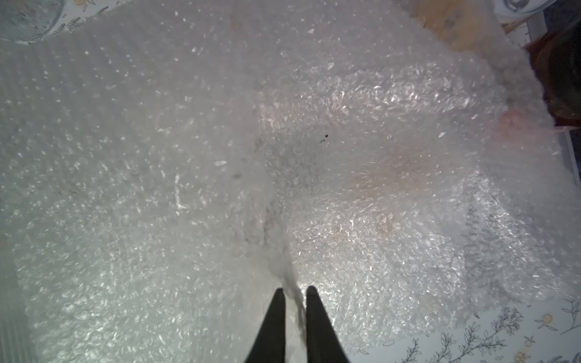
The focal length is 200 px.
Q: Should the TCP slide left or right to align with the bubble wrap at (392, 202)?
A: Right
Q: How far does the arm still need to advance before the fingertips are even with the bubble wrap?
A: 10.2 centimeters
